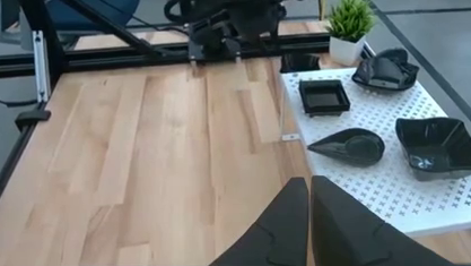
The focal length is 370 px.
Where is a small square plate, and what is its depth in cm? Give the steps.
Location: (324, 96)
Edge pixels: (302, 98), (347, 96)
Span in pixels = √((347 - 302)² + (98 - 96)²) = 45 px
Physical span ≈ 6.5 cm
Depth = focal length × physical span / span in pixels = 370 × 6.5 / 45 = 53.4 cm
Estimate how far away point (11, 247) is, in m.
0.511
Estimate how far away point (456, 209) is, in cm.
40.2
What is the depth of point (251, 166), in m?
0.631
